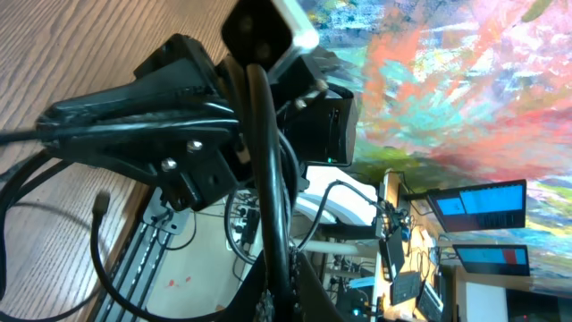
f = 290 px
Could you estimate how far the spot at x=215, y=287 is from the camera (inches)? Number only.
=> 60.8
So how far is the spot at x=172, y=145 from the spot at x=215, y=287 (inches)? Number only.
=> 62.1
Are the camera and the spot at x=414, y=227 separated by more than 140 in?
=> no
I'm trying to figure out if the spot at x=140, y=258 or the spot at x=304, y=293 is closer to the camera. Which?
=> spot at x=304, y=293
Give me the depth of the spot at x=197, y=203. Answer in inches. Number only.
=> 7.4
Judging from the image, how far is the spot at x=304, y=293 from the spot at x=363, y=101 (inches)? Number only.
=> 43.4
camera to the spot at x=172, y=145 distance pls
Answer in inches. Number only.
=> 6.3
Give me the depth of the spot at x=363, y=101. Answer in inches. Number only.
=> 43.2
